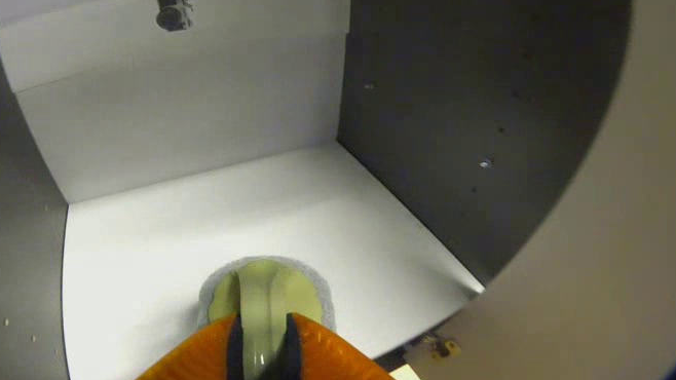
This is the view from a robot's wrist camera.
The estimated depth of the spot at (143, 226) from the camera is 11.8 in.
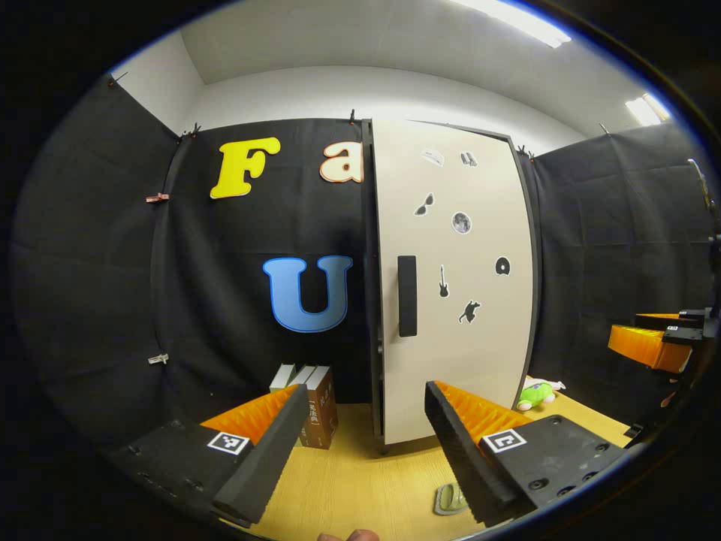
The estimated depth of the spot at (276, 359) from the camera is 32.9 in.
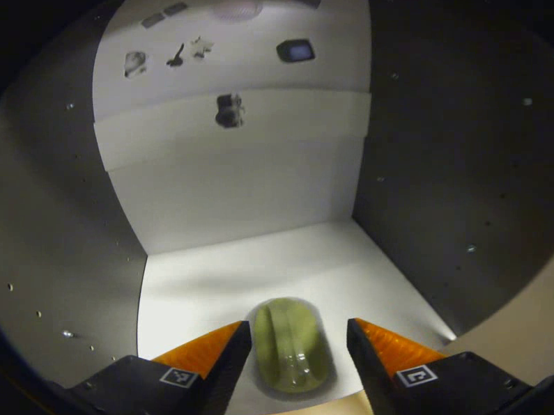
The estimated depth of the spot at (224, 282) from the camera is 11.1 in.
